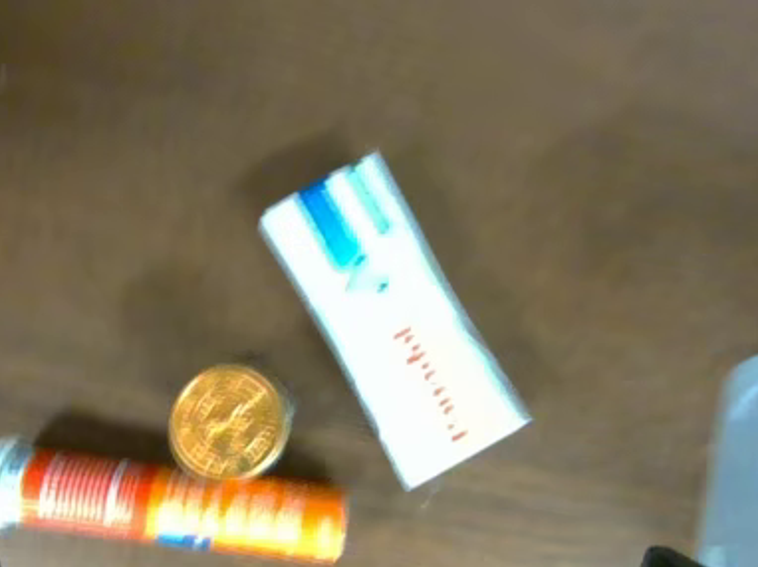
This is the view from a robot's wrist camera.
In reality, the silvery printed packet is 5.1 centimeters wide.
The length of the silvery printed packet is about 12.0 centimeters.
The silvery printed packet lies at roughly 24.9 centimeters from the camera.
